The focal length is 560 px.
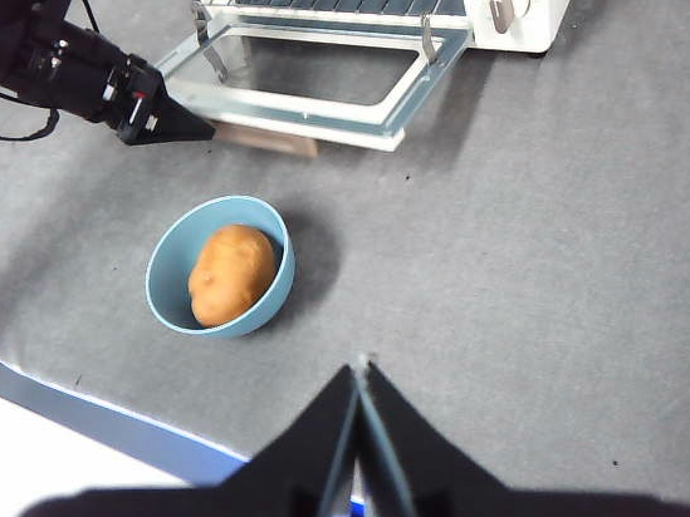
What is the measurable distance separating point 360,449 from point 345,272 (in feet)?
1.143

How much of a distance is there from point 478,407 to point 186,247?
26.6 centimetres

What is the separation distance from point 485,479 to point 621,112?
44.4cm

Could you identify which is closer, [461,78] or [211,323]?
[211,323]

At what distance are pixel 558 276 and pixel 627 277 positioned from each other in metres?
0.045

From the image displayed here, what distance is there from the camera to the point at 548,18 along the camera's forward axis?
1.440 ft

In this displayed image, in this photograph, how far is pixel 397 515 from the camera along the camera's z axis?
0.271ft

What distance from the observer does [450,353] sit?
40.2 cm

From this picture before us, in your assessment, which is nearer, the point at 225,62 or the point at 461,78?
the point at 461,78

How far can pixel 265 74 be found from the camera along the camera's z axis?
1.985ft

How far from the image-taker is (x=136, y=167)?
1.973 feet

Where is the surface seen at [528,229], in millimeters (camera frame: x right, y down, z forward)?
(140, -23, 428)

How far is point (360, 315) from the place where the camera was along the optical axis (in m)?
0.440

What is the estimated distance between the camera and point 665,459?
33.0 cm

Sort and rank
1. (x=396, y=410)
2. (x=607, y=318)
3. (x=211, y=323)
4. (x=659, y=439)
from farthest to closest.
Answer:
(x=211, y=323) → (x=607, y=318) → (x=659, y=439) → (x=396, y=410)

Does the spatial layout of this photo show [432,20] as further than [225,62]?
No

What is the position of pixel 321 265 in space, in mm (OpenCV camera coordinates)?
(-20, 6, 473)

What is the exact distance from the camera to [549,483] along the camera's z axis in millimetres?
344

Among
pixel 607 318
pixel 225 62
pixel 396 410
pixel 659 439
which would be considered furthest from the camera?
pixel 225 62

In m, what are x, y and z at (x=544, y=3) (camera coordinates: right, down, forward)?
(0.150, -0.193, 0.427)

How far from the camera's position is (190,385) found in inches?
18.02

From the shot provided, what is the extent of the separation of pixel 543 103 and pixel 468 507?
476 millimetres

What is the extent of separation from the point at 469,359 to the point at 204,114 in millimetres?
314
